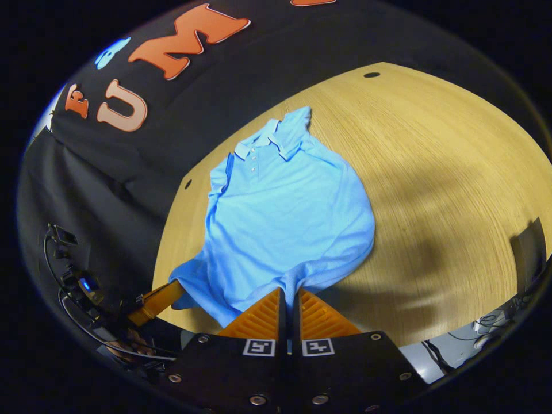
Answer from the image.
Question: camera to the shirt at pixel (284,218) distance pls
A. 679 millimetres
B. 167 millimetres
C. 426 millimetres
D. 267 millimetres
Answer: D.

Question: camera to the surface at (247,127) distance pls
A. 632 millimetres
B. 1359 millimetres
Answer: A.

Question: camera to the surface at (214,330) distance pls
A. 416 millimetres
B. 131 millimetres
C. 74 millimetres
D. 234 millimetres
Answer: D.

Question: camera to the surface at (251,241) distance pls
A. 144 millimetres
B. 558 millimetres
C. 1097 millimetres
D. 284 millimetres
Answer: D.

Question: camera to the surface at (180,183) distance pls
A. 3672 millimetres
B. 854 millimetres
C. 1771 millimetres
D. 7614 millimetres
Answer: B.

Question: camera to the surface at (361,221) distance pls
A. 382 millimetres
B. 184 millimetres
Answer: B.

